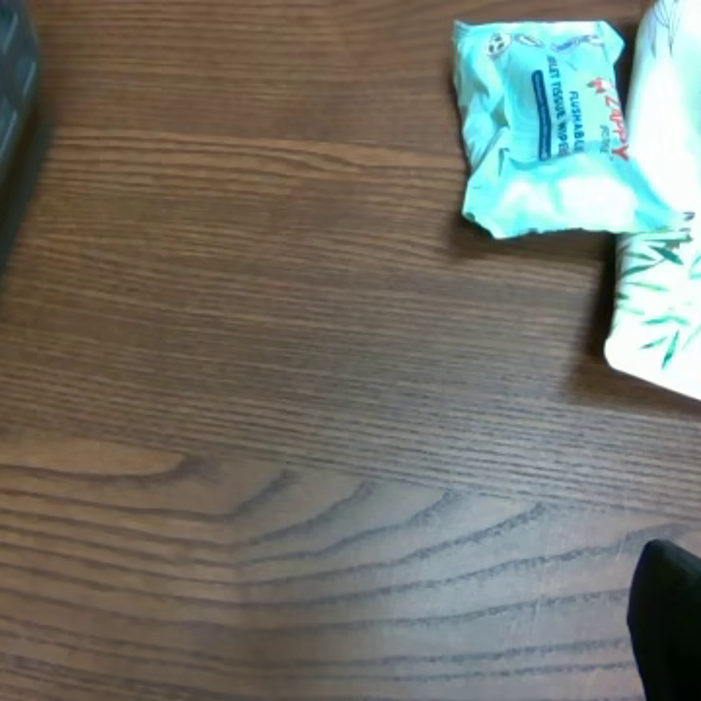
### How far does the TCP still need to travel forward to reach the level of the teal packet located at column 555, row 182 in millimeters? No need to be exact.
183 millimeters.

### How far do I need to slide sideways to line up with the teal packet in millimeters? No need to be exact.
Right by 106 millimeters.

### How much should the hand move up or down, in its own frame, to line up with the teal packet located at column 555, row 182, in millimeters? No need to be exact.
Up by 23 millimeters.

